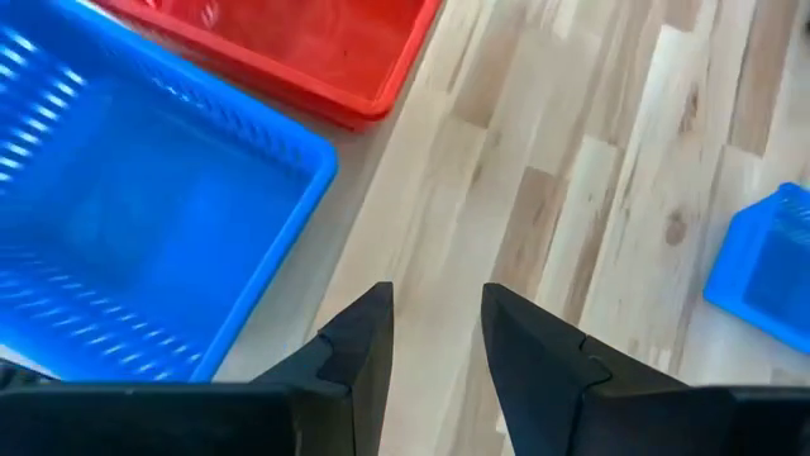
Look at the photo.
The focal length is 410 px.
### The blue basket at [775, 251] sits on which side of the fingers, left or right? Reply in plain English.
From the hand's current position, the blue basket at [775, 251] is to the right.

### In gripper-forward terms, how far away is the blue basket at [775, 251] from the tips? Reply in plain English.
To be level with the blue basket at [775, 251], the gripper must still advance 10.2 in.

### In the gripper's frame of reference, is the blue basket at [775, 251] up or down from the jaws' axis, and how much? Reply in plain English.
The gripper's vertical error to the blue basket at [775, 251], expressed in its own frame, is 3.7 in down.

